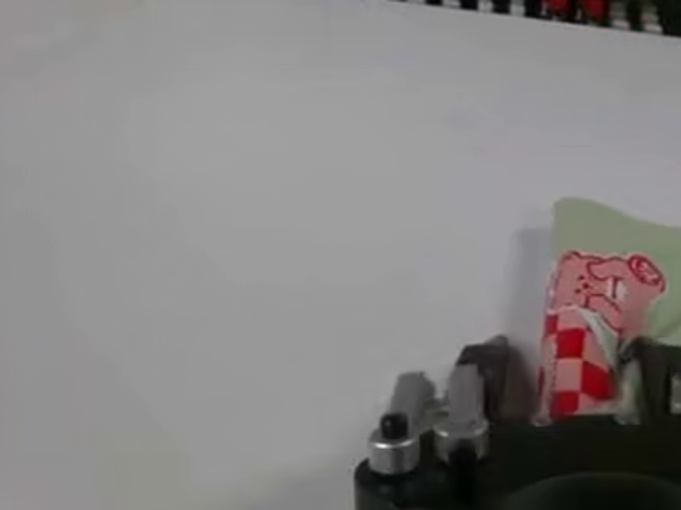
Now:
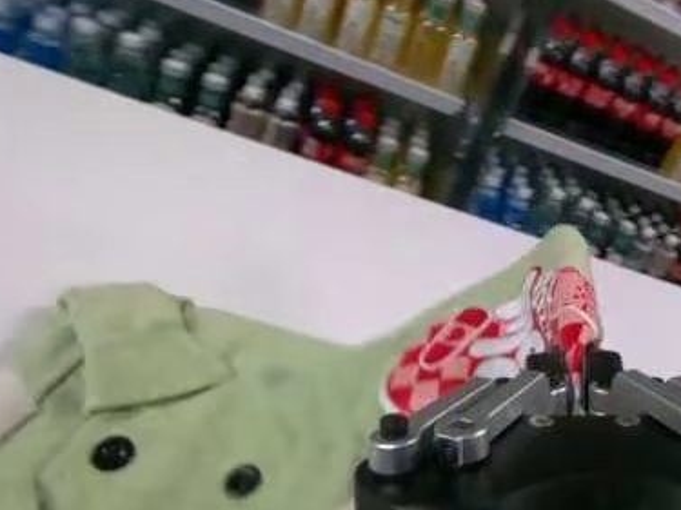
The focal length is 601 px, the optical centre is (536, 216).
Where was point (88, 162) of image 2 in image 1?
[427, 68]
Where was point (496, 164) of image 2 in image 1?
out of view
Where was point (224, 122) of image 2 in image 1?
hidden
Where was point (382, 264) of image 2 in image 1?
out of view
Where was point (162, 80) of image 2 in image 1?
hidden
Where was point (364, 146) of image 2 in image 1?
hidden
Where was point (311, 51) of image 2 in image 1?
out of view
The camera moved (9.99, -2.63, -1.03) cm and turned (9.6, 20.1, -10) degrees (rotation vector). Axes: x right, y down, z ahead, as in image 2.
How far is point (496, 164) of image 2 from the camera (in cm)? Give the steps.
In image 1: out of view, so can't triangulate
Depth by eye ~ 154.1 cm
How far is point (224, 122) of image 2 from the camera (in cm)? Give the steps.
In image 1: hidden, so can't triangulate
Depth by eye ~ 123.9 cm
